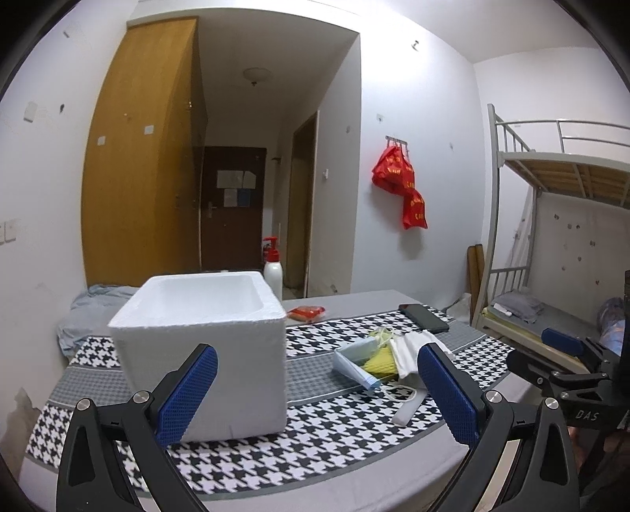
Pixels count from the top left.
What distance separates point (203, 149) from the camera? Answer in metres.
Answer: The camera is 3.21 m from point (203, 149).
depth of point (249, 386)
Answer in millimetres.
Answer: 225 mm, roughly.
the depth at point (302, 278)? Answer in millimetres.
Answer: It's 3071 mm away.
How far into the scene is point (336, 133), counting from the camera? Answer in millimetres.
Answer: It's about 1724 mm away.
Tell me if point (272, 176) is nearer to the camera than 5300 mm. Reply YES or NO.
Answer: YES
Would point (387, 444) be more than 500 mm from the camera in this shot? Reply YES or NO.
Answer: NO
